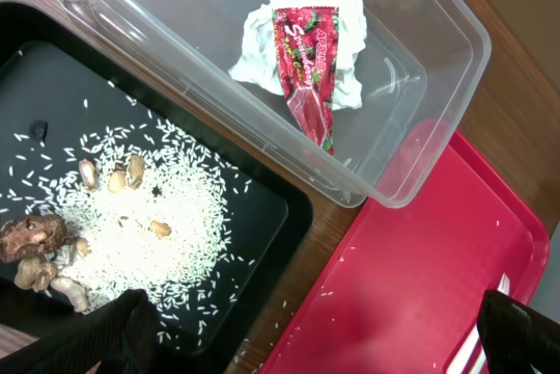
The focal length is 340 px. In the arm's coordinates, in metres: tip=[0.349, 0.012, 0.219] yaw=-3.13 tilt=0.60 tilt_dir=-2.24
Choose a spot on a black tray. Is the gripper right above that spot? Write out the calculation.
Black tray: pixel (49, 72)
Spot straight below the gripper: (216, 222)
Error right in the picture ≈ -0.125 m
Error up in the picture ≈ 0.118 m
Picture right, in the arm's axes = (cos(yaw), sin(yaw)) = (cos(-3.13), sin(-3.13)) = (-1.000, -0.012)
Picture up, in the arm's axes = (-sin(yaw), cos(yaw)) = (0.012, -1.000)
Move = error right * picture right + error up * picture up = -0.125 * (-1.000, -0.012) + 0.118 * (0.012, -1.000) = (0.126, -0.116) m
Goal = tip + move = (0.349, 0.012) + (0.126, -0.116) = (0.475, -0.104) m
Length of the move = sqrt(0.126^2 + (-0.116)^2) = 0.171 m
Lined up (within 0.02 m)? 0.171 >= 0.02, so no
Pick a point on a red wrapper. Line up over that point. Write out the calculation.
Red wrapper: pixel (304, 25)
Spot straight below the gripper: (216, 222)
Error right in the picture ≈ 0.065 m
Error up in the picture ≈ 0.171 m
Picture right, in the arm's axes = (cos(yaw), sin(yaw)) = (cos(-3.13), sin(-3.13)) = (-1.000, -0.012)
Picture up, in the arm's axes = (-sin(yaw), cos(yaw)) = (0.012, -1.000)
Move = error right * picture right + error up * picture up = 0.065 * (-1.000, -0.012) + 0.171 * (0.012, -1.000) = (-0.063, -0.172) m
Goal = tip + move = (0.349, 0.012) + (-0.063, -0.172) = (0.286, -0.160) m
Length of the move = sqrt((-0.063)^2 + (-0.172)^2) = 0.183 m
Lined up before the move (within 0.02 m)? 0.183 >= 0.02, so no
